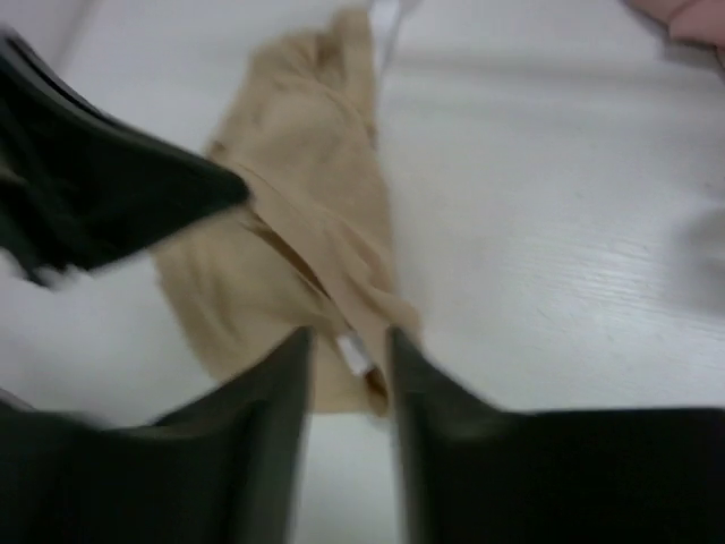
To center the gripper on the pink garment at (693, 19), go left or right? Answer: Right
